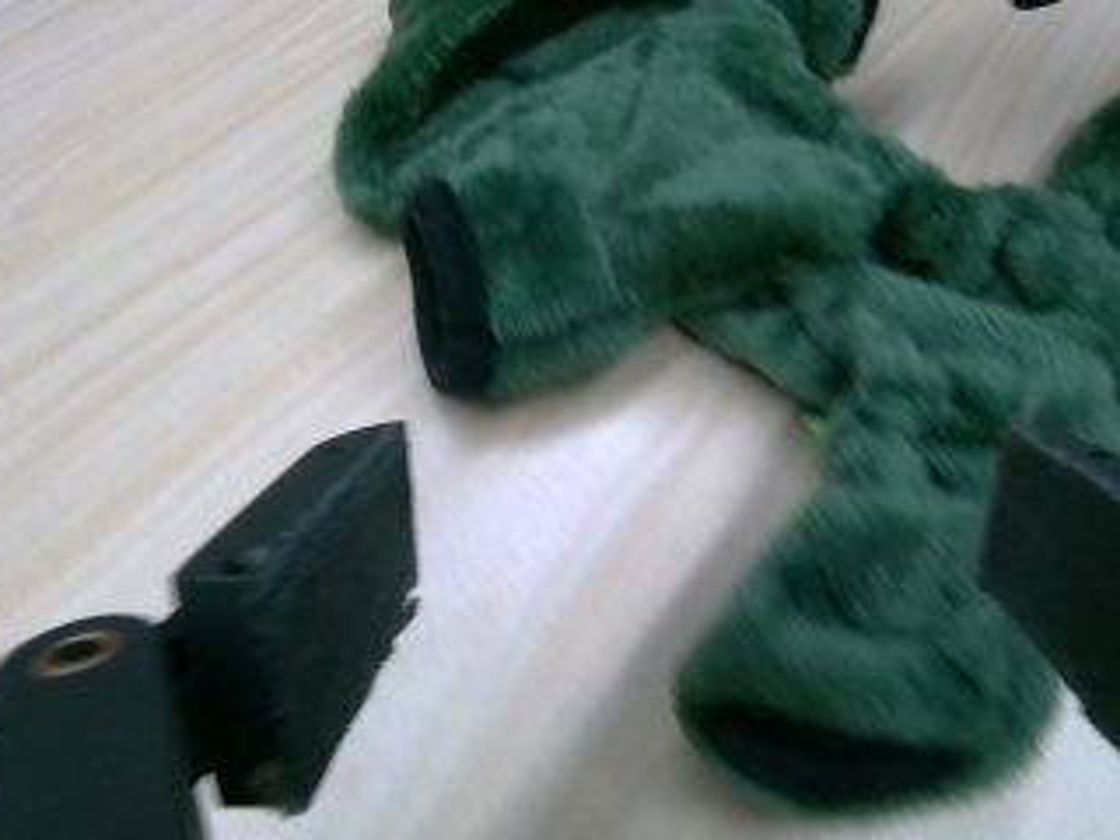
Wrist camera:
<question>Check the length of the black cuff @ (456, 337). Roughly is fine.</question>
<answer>2 inches</answer>
